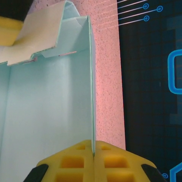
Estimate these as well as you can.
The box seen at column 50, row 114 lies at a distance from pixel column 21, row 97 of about 1.6 inches.
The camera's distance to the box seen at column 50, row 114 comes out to 5.9 inches.
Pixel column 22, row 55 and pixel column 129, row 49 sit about 18.2 inches from each other.
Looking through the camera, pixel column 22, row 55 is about 3.8 inches away.
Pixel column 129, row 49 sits 20.0 inches from the camera.
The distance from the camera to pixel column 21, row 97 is 6.3 inches.
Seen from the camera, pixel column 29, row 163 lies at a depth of 5.8 inches.
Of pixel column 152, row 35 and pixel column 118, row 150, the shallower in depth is pixel column 118, row 150.
